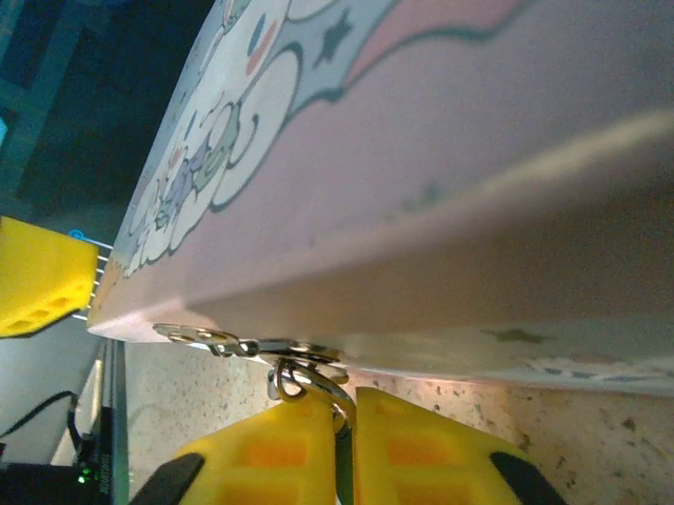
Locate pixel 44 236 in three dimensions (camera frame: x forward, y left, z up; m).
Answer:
(0.189, 0.136, 0.010)

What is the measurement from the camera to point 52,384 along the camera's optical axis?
591 mm

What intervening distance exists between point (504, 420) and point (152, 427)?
0.271 m

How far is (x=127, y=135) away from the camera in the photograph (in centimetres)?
55.7

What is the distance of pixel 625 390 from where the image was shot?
0.070 metres

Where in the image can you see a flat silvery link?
[200,337]

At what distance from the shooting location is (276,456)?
0.235 ft

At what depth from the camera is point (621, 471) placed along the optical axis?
0.070m

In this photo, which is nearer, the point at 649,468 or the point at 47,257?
the point at 649,468

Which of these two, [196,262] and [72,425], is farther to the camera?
[72,425]

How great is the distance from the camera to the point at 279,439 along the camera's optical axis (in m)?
0.071

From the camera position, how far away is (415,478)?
59mm

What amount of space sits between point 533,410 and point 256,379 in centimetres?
13.1

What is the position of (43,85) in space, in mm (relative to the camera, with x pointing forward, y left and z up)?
(502, 363, 211)

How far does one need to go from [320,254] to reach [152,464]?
28.7 centimetres

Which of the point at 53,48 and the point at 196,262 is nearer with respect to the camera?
the point at 196,262

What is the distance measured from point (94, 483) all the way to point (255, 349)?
0.335 meters

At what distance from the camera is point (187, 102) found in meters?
0.117

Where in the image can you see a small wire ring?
[305, 377]
